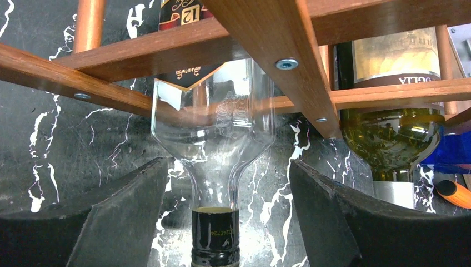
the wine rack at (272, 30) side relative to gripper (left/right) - right
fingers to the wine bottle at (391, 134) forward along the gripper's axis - 36 mm
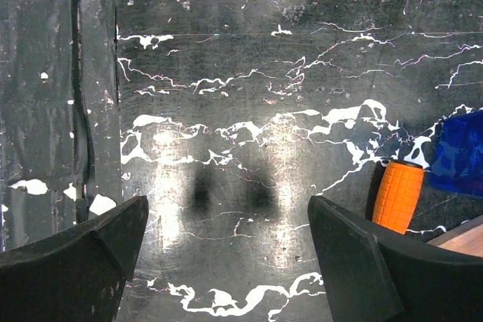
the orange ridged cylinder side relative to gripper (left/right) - right
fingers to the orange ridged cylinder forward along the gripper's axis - 39 mm
